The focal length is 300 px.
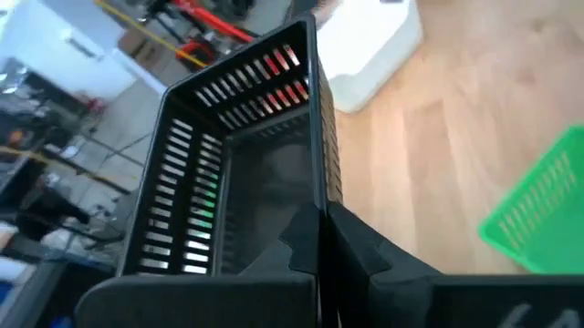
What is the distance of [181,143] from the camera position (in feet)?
0.655

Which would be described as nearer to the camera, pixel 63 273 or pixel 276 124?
pixel 276 124

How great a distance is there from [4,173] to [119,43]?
2400 millimetres

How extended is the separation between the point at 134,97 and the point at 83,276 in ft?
10.717

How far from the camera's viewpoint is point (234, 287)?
3.5 cm

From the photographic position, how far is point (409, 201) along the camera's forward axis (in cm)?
33.1

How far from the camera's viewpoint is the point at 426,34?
1.529ft

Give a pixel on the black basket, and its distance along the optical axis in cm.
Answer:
(319, 195), 10.5 cm

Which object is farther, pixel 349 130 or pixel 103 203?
pixel 103 203

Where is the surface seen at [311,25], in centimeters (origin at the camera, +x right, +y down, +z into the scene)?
(0.9, -7.7, 16.1)

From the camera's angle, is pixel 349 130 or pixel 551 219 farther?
pixel 349 130

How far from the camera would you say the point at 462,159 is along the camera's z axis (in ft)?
1.052

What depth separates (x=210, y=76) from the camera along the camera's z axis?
0.196 meters

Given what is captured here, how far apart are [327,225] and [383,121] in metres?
0.357

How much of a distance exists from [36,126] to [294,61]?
424.3cm

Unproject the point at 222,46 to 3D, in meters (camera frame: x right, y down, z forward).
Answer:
(-0.912, -1.510, 3.712)

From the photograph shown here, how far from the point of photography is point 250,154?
0.709 ft

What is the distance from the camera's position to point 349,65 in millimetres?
540
